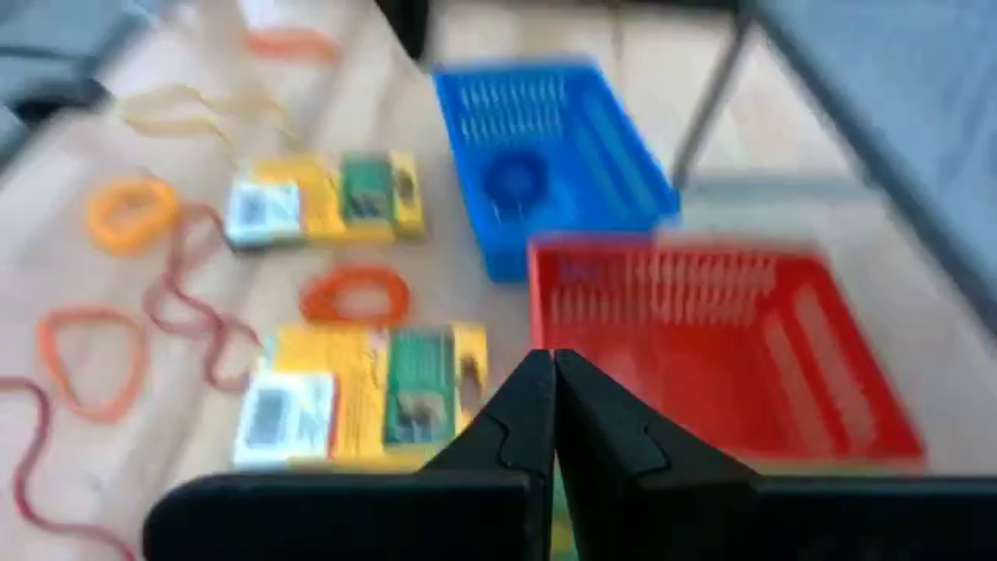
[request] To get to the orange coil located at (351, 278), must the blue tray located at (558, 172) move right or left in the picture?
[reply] Left.
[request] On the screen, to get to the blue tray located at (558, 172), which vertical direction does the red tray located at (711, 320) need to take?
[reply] Up.
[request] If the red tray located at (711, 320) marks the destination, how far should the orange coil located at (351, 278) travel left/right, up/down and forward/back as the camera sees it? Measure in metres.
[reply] Right by 0.206 m, down by 0.024 m, back by 0.000 m.
